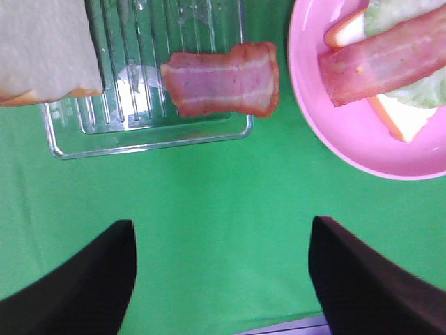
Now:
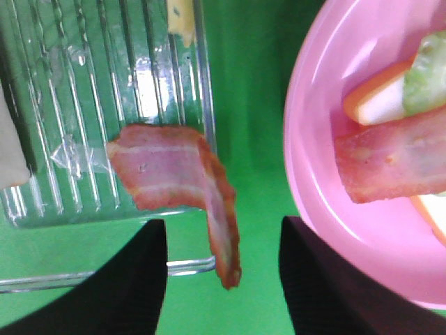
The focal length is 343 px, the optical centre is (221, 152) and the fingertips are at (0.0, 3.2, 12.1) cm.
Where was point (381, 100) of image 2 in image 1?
[350, 29]
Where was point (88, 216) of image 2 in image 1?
[143, 123]
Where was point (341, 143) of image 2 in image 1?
[326, 60]
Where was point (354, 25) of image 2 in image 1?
out of view
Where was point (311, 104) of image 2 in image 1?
[303, 37]
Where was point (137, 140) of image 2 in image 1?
[182, 63]
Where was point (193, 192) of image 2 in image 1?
[223, 101]
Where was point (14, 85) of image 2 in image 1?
[94, 22]
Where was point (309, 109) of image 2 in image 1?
[302, 41]
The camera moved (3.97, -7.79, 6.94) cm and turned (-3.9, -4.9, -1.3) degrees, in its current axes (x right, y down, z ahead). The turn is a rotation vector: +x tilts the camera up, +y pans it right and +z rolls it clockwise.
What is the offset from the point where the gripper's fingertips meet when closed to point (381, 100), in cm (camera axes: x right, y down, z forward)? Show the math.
In image 1: (350, 29)
Lens distortion: small
With the camera's turn undone = (350, 29) rotated by (3.9, 4.9, 1.3) degrees = (392, 0)
Parallax in y = 0 - 100 = -100 px
Pixels from centre = 0 - 152 = -152 px
Depth = (focal length × move down - pixels from centre × move ahead) / parallax = (343 × (-7.79) - (-152) × 6.94) / (-100) = (-2671.97 - (-1054.88)) / (-100) = -1617.09 / (-100) = 16.2 cm
Right of the camera = (x - centre x) × depth / focal length = (381 - 221) × 16.2 / 343 = 7.6 cm
Down from the camera = (y - centre y) × depth / focal length = (100 - 152) × 16.2 / 343 = -2.5 cm
Offset = (right, down, depth) - fingertips = (7.6, -2.5, 16.2) - (0.0, 3.2, 12.1) = (7.6, -5.7, 4.1) cm
Between the fingers? no
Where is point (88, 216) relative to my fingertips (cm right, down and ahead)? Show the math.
In image 1: (143, 123)
Lens distortion: small
With the camera's turn undone = (143, 123) rotated by (3.9, 4.9, 1.3) degrees = (174, 99)
Parallax in y = 99 - 216 = -117 px
Pixels from centre = 99 - 152 = -53 px
Depth = (focal length × move down - pixels from centre × move ahead) / parallax = (343 × (-7.79) - (-53) × 6.94) / (-117) = (-2671.97 - (-367.82)) / (-117) = -2304.15 / (-117) = 19.7 cm
Right of the camera = (x - centre x) × depth / focal length = (88 - 221) × 19.7 / 343 = -7.6 cm
Down from the camera = (y - centre y) × depth / focal length = (216 - 152) × 19.7 / 343 = 3.7 cm
Offset = (right, down, depth) - fingertips = (-7.6, 3.7, 19.7) - (0.0, 3.2, 12.1) = (-7.6, 0.5, 7.6) cm
Between the fingers? no
